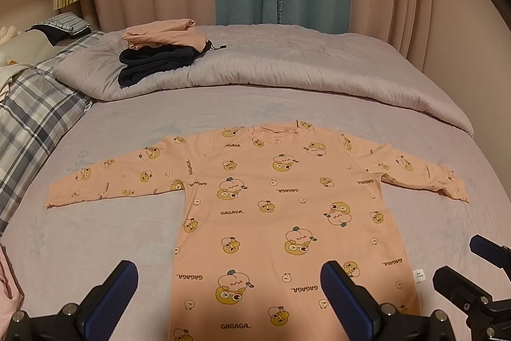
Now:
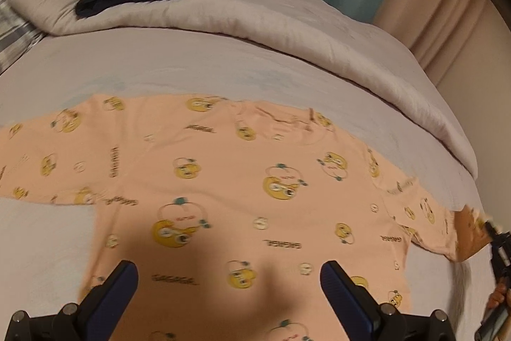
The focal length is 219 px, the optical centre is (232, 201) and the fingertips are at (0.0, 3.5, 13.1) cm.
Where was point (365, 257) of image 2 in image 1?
[345, 193]
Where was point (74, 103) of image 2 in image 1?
[151, 143]
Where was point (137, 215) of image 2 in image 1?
[207, 189]
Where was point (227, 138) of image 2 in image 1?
[248, 148]
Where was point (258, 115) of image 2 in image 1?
[264, 132]
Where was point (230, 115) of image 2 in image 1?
[247, 135]
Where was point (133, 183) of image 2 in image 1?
[202, 175]
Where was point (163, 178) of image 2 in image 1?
[218, 171]
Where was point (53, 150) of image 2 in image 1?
[146, 168]
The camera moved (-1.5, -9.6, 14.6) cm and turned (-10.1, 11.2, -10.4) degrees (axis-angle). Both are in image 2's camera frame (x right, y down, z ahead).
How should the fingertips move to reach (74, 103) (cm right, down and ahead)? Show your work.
Match in image 1: (151, 143)
Lens distortion: too large to triangulate
Estimated depth ~ 19.3 cm
Right of the camera ~ -18.9 cm
Down from the camera ~ -11.8 cm
Offset = (right, down, depth) - fingertips = (-18.9, -11.8, 19.3) - (0.0, 3.5, 13.1) = (-18.9, -15.3, 6.2) cm
If I closed now, would that point be between the fingertips? no
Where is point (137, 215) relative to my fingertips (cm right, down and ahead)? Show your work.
Match in image 1: (207, 189)
Lens distortion: small
Corrected for the turn = (207, 189) rotated by (10.1, -11.2, 10.4) degrees = (167, 139)
Shift in y = 139 - 215 = -76 px
Pixels from centre = 139 - 201 = -62 px
Depth = (focal length * move down - pixels from centre * move ahead) / shift = (219 * (-9.6) - (-62) * 14.6) / (-76) = (-2102.4 - (-905.2)) / (-76) = -1197.2 / (-76) = 15.8 cm
Right of the camera ~ -7.3 cm
Down from the camera ~ 1.1 cm
Offset = (right, down, depth) - fingertips = (-7.3, 1.1, 15.8) - (0.0, 3.5, 13.1) = (-7.3, -2.4, 2.7) cm
If I closed now, would that point be between the fingertips? no
